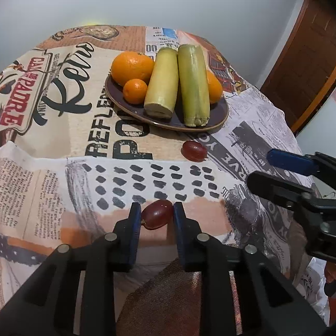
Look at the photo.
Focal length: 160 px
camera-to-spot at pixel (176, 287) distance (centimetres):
9.3
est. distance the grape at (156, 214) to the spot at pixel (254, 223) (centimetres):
10.5
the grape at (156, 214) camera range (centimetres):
11.7
